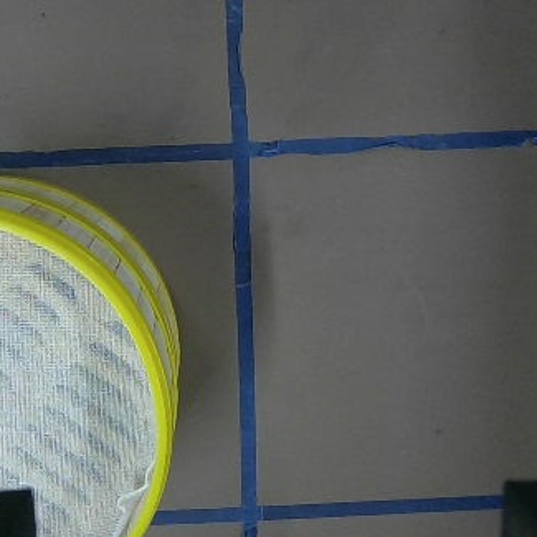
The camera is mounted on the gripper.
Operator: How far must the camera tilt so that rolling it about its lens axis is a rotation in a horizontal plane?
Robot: 13°
